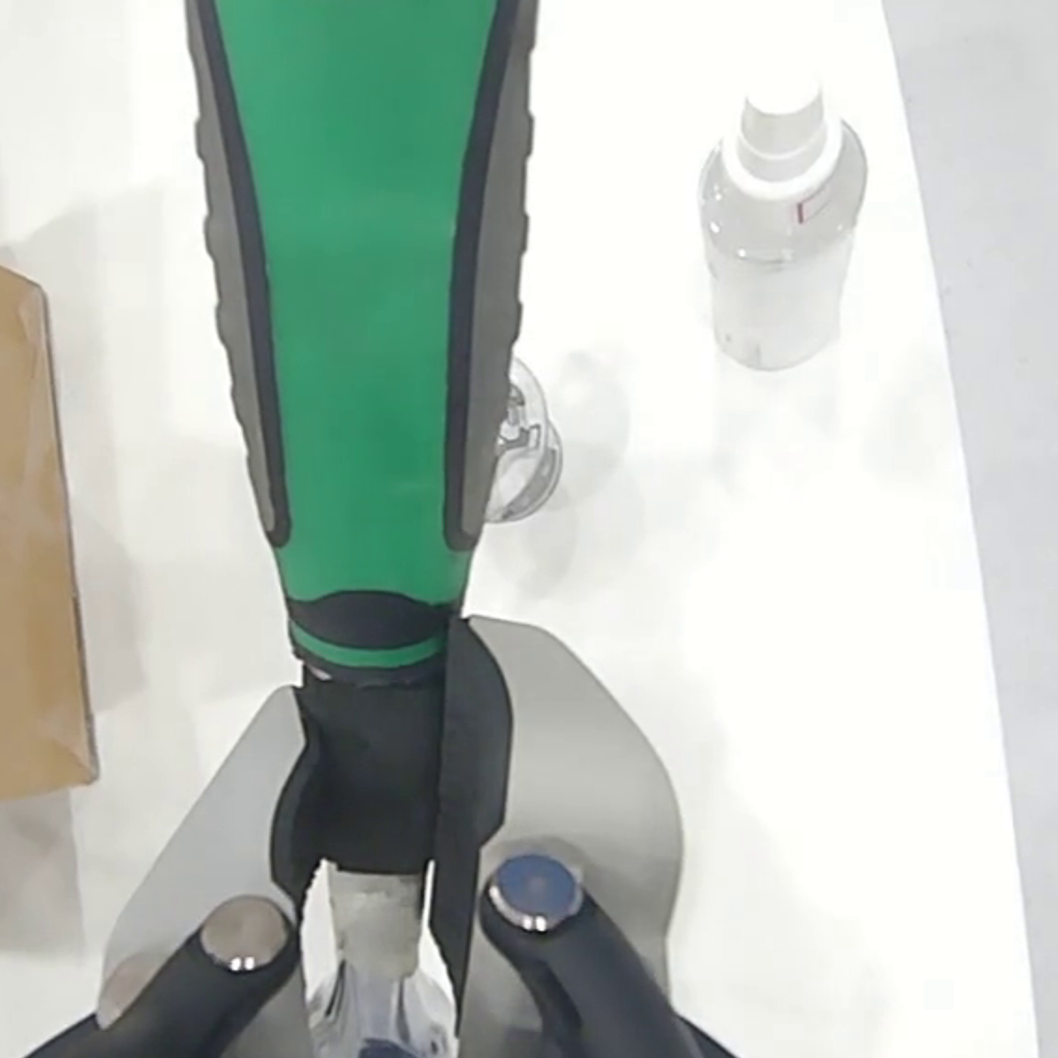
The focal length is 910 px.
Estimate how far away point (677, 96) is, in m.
0.31
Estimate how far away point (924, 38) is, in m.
0.81
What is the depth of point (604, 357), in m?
0.33
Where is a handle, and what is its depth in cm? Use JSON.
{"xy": [357, 30], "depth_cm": 6.7}
